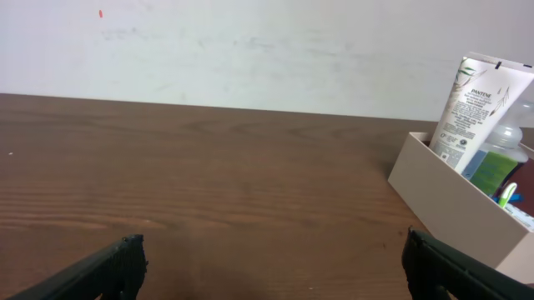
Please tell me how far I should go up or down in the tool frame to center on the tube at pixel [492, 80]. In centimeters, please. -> up by 0.8 cm
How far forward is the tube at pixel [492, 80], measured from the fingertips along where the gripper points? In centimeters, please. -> roughly 24.9 cm
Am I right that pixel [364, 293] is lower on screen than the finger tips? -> yes
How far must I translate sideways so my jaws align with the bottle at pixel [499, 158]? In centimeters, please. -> right by 31.3 cm
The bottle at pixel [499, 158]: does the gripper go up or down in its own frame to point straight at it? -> down
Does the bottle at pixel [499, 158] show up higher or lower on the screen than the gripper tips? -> higher
